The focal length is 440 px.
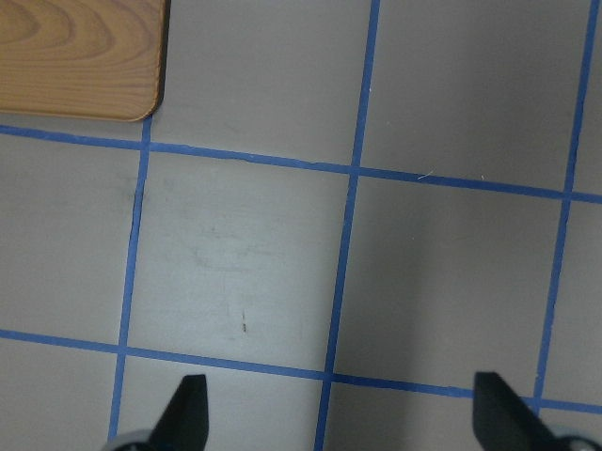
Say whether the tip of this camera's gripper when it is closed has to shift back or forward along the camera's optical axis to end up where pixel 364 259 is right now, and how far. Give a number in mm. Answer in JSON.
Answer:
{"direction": "forward", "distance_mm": 338}

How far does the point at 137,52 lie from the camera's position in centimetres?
49.4

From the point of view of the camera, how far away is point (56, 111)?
0.50m

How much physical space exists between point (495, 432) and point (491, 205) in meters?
0.41

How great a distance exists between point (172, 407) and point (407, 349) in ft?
1.37

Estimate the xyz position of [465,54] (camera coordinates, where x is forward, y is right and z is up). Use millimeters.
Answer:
(489, 180, 191)

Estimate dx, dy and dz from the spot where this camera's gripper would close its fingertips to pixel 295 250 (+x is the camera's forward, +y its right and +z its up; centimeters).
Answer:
(33.9, -2.2, 2.9)

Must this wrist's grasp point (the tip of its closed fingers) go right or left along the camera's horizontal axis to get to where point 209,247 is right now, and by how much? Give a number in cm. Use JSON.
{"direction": "left", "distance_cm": 12.2}

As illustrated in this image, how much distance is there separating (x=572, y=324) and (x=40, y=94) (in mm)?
664

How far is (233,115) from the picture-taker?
1.628 feet

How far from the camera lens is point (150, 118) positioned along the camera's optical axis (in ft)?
1.63

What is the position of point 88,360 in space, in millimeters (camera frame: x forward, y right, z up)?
(508, -253, -159)

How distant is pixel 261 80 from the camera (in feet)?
1.62

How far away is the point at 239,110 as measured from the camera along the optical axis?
496 millimetres

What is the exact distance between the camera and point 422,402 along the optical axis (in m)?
0.50

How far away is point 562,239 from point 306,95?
0.33 meters

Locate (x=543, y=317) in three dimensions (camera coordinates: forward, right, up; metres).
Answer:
(0.496, 0.272, -0.106)

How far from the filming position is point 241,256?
1.643 feet

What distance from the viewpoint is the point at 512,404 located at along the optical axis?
0.399ft

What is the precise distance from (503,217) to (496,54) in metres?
0.18

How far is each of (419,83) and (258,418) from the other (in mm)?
428

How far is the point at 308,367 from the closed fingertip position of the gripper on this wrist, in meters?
0.36
